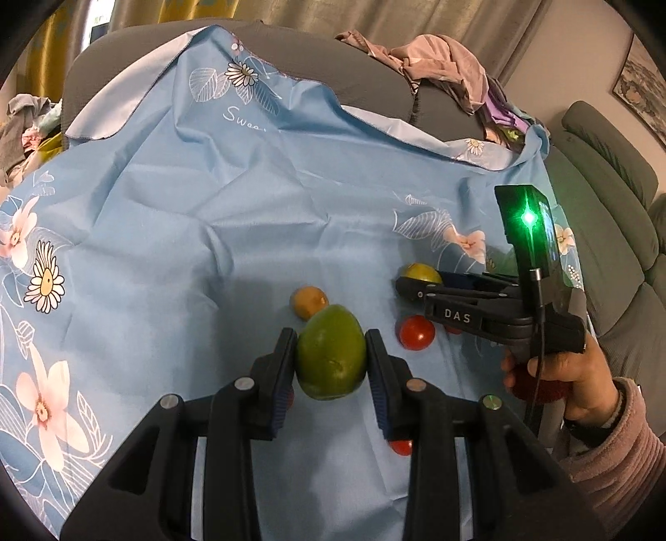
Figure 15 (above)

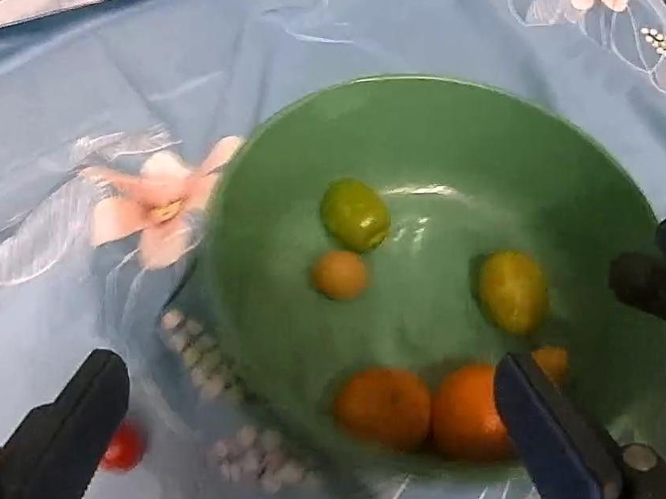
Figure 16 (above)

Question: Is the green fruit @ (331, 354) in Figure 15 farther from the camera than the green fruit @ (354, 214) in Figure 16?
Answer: No.

